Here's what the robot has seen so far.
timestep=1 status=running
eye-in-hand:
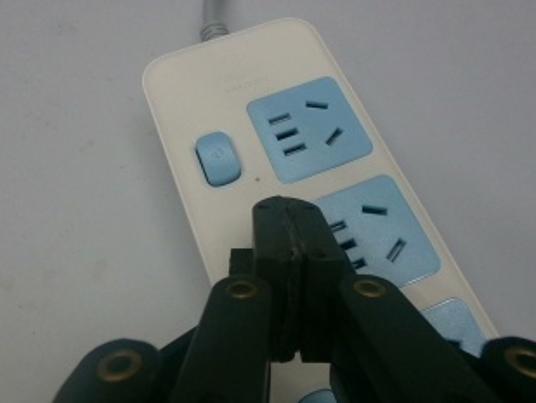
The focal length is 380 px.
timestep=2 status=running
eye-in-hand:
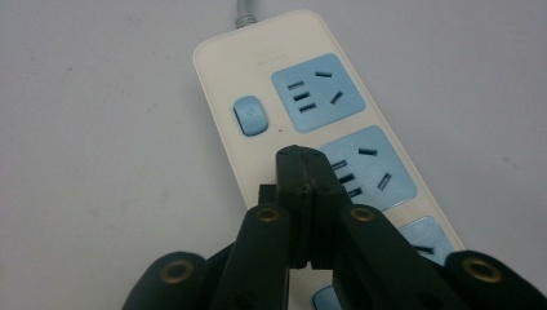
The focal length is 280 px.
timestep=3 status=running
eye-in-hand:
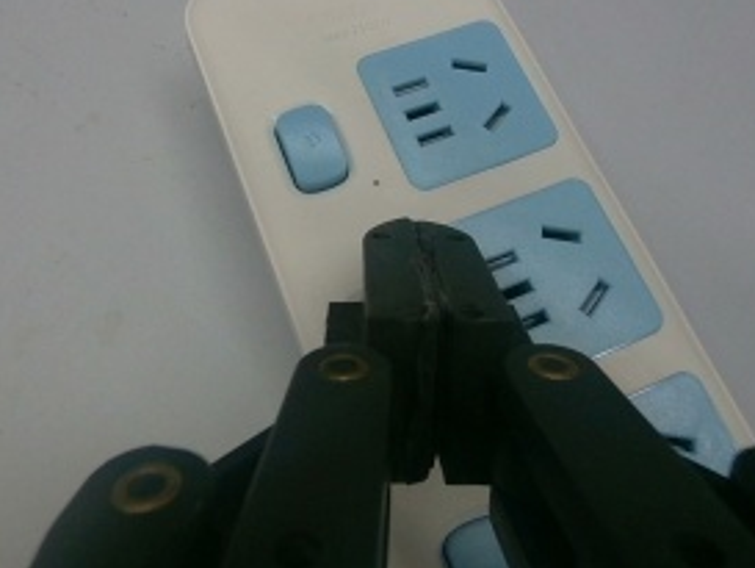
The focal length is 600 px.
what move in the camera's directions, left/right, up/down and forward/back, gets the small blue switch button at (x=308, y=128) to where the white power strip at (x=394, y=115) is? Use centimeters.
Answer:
right: 1.8, up: 0.4, forward: 0.4
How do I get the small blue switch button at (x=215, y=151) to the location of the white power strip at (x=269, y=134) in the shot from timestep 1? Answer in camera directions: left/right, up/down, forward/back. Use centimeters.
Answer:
right: 1.8, up: 0.6, forward: 0.4
